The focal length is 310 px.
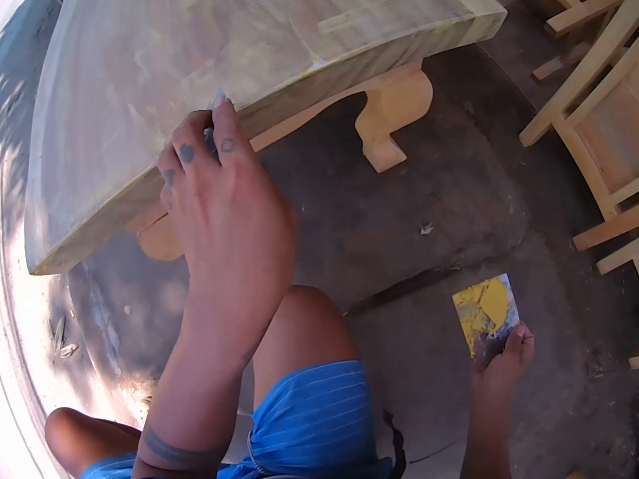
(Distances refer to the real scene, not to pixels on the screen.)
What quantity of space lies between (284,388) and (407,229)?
18.04 inches

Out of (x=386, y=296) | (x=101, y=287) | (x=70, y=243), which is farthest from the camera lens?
(x=101, y=287)

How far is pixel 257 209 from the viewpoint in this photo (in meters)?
0.164

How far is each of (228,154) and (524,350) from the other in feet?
1.310

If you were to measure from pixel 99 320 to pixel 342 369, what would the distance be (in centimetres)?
77.2

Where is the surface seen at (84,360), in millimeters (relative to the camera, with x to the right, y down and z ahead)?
(-901, 454, 863)

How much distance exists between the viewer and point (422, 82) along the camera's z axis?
1.352ft

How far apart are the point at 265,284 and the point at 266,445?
34.4 centimetres

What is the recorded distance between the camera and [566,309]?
23.94 inches

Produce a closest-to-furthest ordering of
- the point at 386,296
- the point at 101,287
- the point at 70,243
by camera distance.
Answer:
1. the point at 70,243
2. the point at 386,296
3. the point at 101,287

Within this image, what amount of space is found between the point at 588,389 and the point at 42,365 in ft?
6.805

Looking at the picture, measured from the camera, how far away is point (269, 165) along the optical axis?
71.8 cm

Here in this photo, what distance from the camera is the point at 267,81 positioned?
0.807 feet

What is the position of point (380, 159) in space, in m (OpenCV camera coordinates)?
(0.132, -0.174, 0.645)

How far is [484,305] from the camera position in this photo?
0.353 meters

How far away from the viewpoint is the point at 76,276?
761 mm

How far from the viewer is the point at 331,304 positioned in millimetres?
431

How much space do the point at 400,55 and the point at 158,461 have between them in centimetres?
44.1

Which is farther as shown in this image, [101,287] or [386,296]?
[101,287]

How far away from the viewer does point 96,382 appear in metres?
0.838

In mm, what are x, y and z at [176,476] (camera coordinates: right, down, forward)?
(-118, 195, 178)

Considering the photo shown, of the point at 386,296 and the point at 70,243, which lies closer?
the point at 70,243
